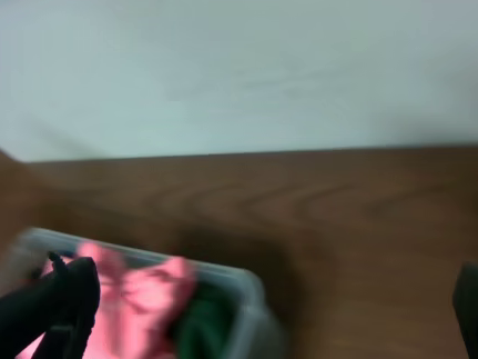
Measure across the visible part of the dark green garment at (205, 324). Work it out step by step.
Real size ≈ 4.9 cm
Endpoints: (180, 316), (230, 333)
Size in the image = √((230 − 180)² + (333 − 316)²) = 53 px
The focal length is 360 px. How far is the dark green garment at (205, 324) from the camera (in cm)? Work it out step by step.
Distance = focal length × real size / size in the image = 360 × 4.9 / 53 = 33.3 cm
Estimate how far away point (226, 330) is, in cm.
32.7
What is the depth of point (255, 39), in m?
0.449
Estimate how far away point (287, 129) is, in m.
0.569
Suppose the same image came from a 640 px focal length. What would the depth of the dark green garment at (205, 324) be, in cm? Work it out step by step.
Distance = focal length × real size / size in the image = 640 × 4.9 / 53 = 59.2 cm
